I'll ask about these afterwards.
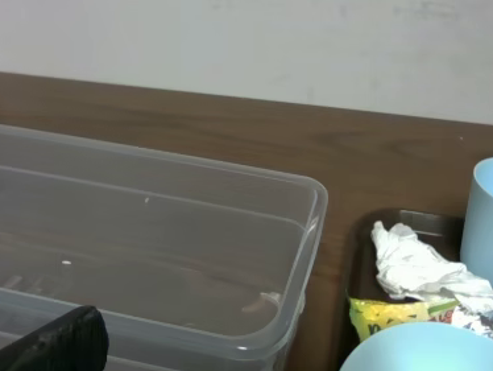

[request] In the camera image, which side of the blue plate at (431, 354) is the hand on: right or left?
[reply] left
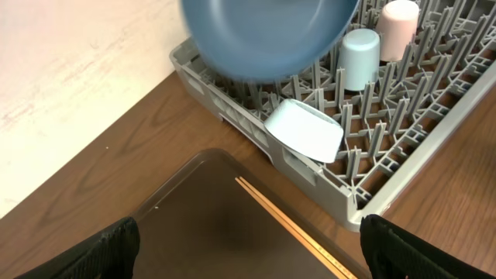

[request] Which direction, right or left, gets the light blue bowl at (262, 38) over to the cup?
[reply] right
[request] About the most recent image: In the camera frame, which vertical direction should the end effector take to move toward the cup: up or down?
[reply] up
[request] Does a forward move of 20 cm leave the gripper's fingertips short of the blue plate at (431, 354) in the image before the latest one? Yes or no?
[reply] no
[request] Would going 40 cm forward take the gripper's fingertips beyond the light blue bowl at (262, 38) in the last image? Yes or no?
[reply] yes
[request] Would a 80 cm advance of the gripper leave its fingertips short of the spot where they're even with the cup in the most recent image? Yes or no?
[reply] no
